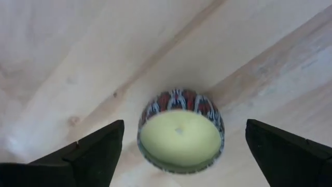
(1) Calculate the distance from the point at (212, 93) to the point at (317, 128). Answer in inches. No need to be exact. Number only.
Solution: 3
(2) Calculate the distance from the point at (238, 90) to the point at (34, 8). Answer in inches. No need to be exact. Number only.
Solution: 7
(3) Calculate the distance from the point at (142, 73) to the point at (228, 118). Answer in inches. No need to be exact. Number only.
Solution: 3
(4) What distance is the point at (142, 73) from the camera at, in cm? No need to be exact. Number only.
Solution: 13
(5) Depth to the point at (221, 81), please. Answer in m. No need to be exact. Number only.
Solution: 0.13
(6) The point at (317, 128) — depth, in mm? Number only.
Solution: 132
